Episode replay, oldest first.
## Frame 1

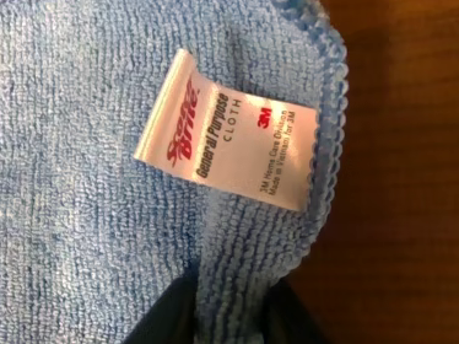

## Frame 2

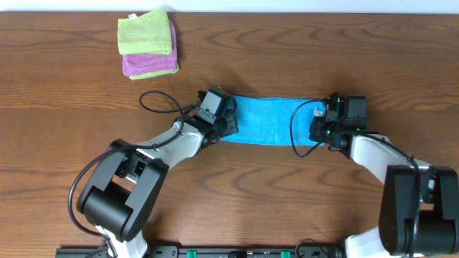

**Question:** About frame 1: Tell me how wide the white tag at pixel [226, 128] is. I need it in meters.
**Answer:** 0.022 meters

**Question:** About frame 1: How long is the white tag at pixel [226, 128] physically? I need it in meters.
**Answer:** 0.039 meters

